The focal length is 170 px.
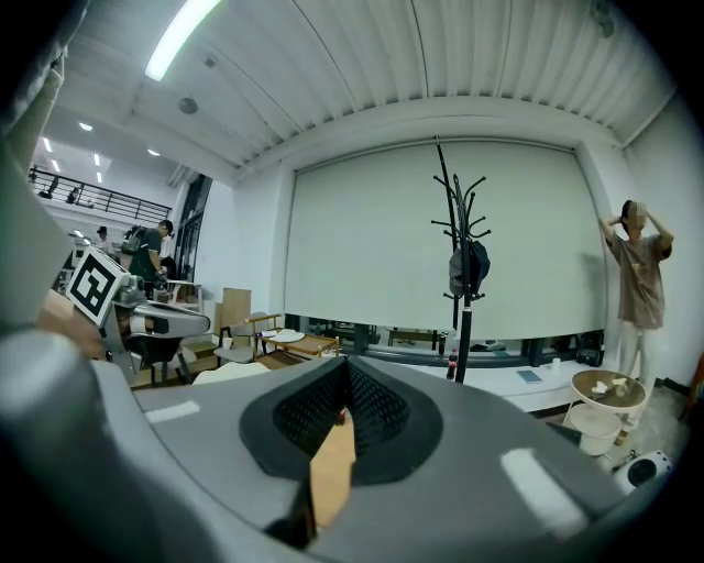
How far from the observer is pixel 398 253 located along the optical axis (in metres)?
1.41

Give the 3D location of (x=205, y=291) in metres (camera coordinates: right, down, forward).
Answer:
(-2.473, 0.345, 2.353)

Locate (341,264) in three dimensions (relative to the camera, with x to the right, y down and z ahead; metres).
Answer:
(-0.071, -0.074, 1.612)

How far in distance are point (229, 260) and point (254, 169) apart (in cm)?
134.1

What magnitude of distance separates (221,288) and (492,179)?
349.2cm

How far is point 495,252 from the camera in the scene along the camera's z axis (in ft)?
3.59

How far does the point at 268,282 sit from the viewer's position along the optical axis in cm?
170.8

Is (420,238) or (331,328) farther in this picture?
(331,328)

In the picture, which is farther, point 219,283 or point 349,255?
point 219,283

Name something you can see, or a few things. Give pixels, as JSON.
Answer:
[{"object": "person", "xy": [638, 275]}]

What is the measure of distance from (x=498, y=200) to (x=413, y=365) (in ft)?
5.40

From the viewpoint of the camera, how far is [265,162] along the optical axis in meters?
1.86

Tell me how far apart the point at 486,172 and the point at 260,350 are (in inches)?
106.10

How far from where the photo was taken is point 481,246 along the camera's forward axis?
73.7cm

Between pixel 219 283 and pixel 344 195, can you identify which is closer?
pixel 344 195

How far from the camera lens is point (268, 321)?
1.56m

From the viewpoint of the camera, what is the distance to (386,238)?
146.1cm

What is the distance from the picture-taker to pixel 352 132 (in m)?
1.44
